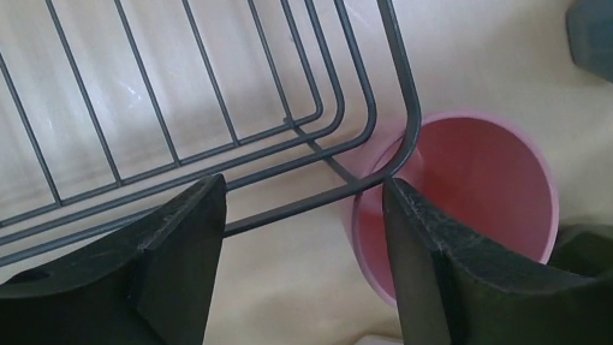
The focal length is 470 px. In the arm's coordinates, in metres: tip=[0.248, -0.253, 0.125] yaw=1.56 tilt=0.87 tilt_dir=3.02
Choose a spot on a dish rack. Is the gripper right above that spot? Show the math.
Dish rack: pixel (53, 207)
Spot straight below the gripper: (285, 159)
Gap right in the picture ~ -0.122 m
Gap up in the picture ~ -0.023 m
Picture right, in the arm's axes = (cos(yaw), sin(yaw)) = (cos(1.56), sin(1.56)) = (0.011, 1.000)
Picture up, in the arm's axes = (-sin(yaw), cos(yaw)) = (-1.000, 0.011)
Move = gap right * picture right + gap up * picture up = -0.122 * (0.011, 1.000) + (-0.023) * (-1.000, 0.011) = (0.022, -0.122) m
New position = tip + move = (0.248, -0.253) + (0.022, -0.122) = (0.270, -0.375) m
Distance to move = sqrt(0.022**2 + (-0.122)**2) = 0.124 m
Lined up (within 0.02 m)? 0.124 >= 0.02, so no
